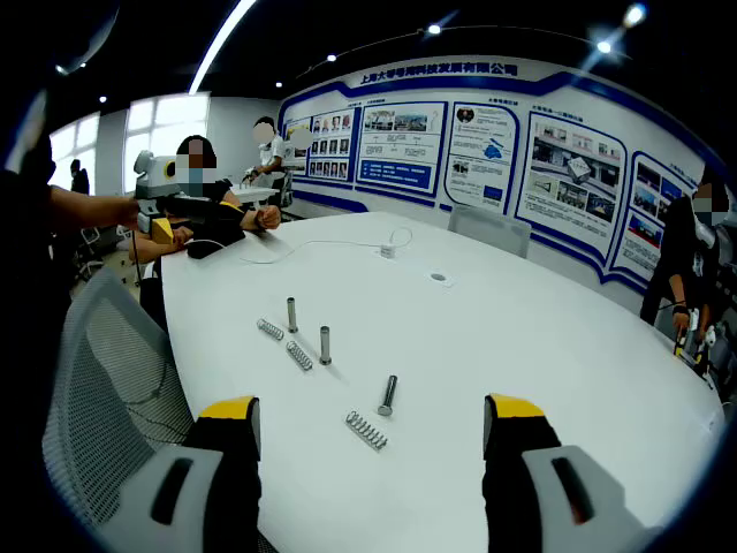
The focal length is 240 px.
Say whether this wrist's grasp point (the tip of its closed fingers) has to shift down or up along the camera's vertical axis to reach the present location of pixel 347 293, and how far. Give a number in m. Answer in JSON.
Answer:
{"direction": "up", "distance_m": 0.045}

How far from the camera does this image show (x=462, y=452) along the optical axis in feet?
0.68

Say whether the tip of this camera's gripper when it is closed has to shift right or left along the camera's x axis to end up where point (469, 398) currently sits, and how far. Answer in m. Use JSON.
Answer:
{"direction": "right", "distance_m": 0.125}

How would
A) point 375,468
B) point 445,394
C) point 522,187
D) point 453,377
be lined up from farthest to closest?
point 522,187 > point 453,377 > point 445,394 > point 375,468

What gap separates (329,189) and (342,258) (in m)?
3.09

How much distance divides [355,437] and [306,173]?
4.12 metres

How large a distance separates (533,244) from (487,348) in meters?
1.94

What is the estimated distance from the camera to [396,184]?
102.70 inches

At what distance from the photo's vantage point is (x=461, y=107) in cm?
178.9

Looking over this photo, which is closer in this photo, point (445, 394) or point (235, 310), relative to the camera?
point (445, 394)

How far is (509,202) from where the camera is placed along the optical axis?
1.84 m

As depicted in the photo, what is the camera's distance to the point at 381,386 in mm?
293

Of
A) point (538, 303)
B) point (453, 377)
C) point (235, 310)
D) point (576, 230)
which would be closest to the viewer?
point (453, 377)

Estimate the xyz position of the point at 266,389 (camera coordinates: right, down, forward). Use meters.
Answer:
(-0.131, 0.129, 0.259)

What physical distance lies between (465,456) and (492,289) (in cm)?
48.9

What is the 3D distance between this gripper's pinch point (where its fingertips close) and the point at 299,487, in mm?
149

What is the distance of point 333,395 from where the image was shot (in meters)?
0.27

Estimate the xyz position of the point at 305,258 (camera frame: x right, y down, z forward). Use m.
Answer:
(-0.183, -0.073, 0.642)

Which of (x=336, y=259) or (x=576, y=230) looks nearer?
(x=336, y=259)

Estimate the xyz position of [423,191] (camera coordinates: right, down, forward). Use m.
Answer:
(0.537, -0.996, 2.415)

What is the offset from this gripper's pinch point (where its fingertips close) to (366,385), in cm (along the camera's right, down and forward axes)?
(-1.2, 6.7, 16.7)

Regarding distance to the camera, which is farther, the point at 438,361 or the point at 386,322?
the point at 386,322

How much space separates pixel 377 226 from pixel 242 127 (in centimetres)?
445.0

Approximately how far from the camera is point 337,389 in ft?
0.92

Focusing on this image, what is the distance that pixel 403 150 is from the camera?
2.39 metres

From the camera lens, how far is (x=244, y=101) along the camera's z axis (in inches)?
125.61

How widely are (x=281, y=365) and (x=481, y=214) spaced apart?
1.14 meters
